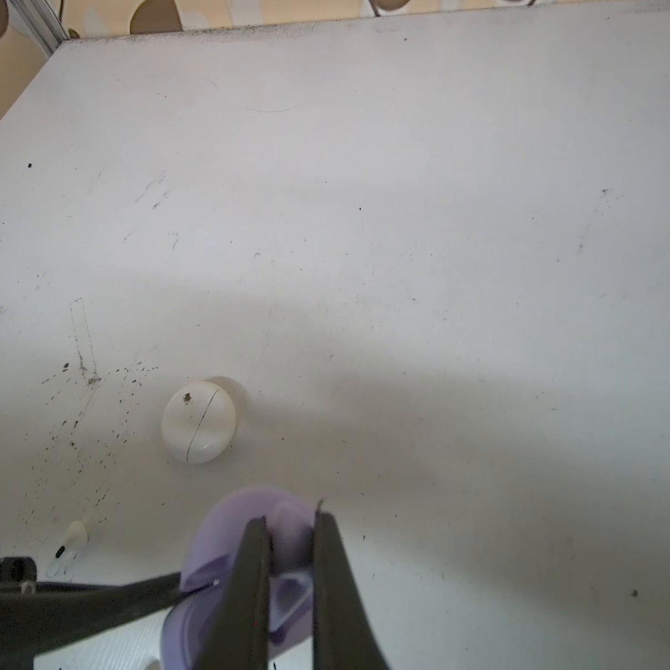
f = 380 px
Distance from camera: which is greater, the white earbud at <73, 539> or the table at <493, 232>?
the table

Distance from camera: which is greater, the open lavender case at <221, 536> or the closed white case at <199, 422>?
the closed white case

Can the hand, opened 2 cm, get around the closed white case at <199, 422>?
no

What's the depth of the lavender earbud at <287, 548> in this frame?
3.7 in

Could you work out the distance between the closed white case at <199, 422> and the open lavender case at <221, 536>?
5.4 in

